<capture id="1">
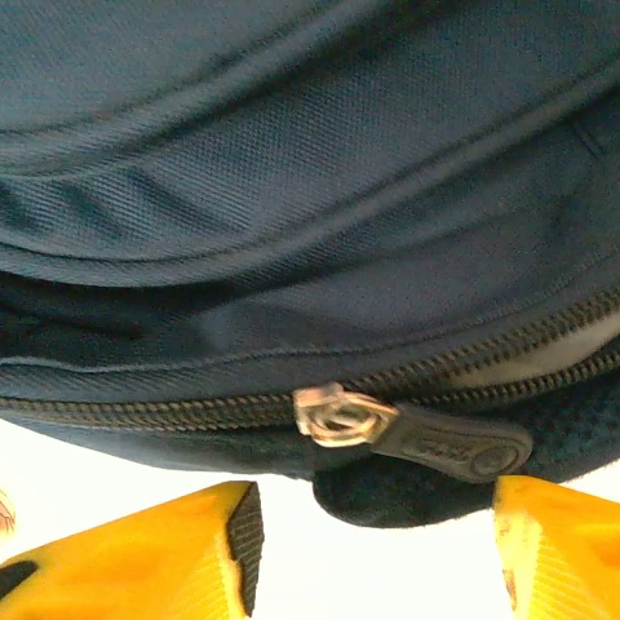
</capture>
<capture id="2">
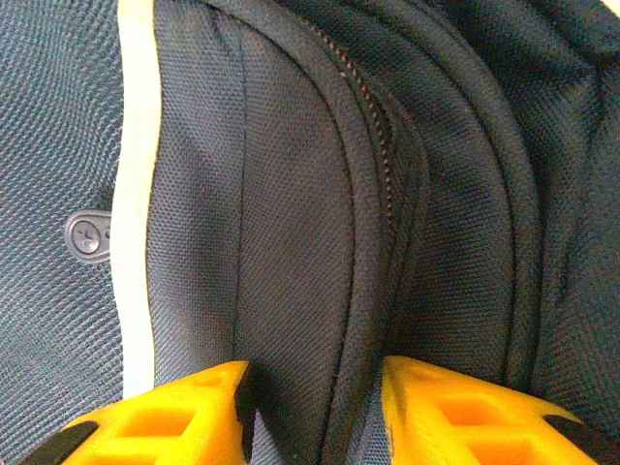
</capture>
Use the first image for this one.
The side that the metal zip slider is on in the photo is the right.
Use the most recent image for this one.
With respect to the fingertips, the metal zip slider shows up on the left side of the frame.
